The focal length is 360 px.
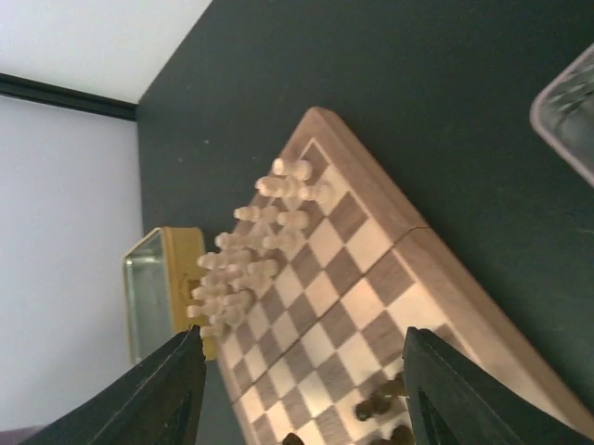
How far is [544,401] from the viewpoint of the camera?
180 mm

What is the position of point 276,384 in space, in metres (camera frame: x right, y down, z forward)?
(-0.016, 0.150, 0.338)

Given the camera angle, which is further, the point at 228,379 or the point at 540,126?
the point at 228,379

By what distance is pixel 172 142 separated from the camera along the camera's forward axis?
59.5 cm

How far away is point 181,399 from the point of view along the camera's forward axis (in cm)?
8.0

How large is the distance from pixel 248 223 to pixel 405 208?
0.180 metres

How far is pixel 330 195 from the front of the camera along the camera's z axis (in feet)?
0.946

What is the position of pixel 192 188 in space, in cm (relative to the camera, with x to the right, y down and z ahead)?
(-14.8, -5.1, 53.3)

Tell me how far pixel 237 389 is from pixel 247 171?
0.243 m

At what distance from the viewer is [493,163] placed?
0.224 metres

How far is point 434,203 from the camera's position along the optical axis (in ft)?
0.827

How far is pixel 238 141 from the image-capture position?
44.1 cm

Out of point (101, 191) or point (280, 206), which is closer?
point (280, 206)

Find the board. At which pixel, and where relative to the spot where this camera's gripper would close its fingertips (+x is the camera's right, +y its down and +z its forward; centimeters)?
(362,306), offset (4.8, 2.7, 17.0)

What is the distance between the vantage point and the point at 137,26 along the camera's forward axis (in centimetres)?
57.1

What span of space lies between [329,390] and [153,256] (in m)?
0.432

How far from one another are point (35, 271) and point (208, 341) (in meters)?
0.388

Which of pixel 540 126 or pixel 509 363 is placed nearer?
pixel 540 126
